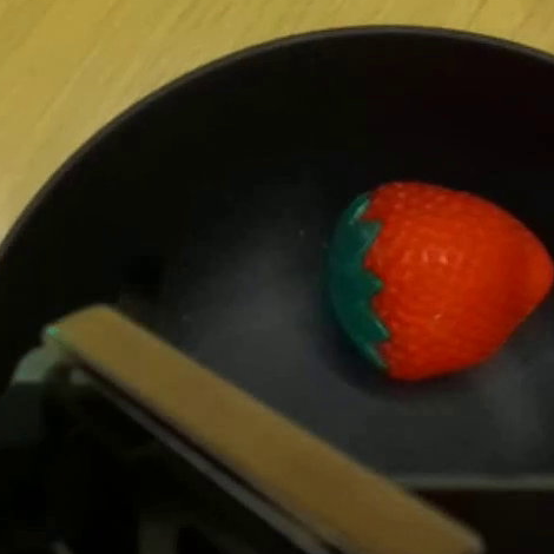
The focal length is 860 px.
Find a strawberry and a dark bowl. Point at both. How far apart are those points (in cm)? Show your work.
Strawberry: at (453, 279), depth ~ 19.0 cm
Dark bowl: at (422, 91), depth ~ 18.5 cm
Difference in the image plane ~ 4.2 cm
Depth difference = 19.0 - 18.5 = 0.5 cm
Straight-line distance = sqrt(difference in the image plane**2 + depth difference**2) = sqrt(4.2**2 + 0.5**2) = 4.2 cm
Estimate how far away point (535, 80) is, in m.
0.173
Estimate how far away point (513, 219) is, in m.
0.200
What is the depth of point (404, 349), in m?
0.194
